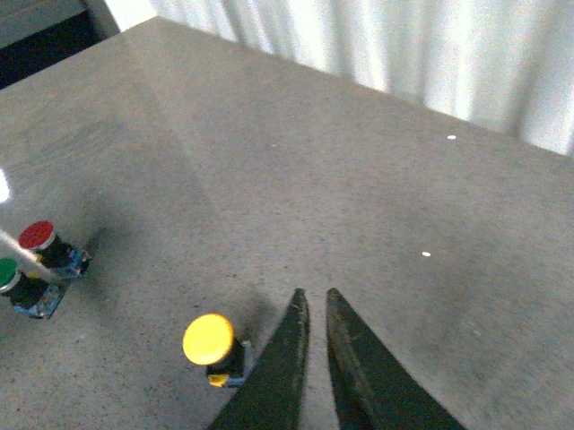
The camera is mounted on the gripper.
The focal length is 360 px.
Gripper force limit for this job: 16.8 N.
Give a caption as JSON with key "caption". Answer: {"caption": "Button-like parts with coloured round tops on a grey surface"}
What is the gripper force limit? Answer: 16.8 N
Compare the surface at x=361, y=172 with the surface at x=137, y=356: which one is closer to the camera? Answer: The surface at x=137, y=356.
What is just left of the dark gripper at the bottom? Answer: It is a small object with a round yellow top and a black body, like a push button.
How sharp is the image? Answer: Soft and slightly blurry
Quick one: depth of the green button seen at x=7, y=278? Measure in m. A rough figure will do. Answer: 0.36 metres.
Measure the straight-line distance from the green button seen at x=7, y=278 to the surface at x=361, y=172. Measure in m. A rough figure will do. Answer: 0.40 metres.
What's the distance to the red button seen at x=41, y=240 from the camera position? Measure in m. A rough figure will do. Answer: 0.39 metres.
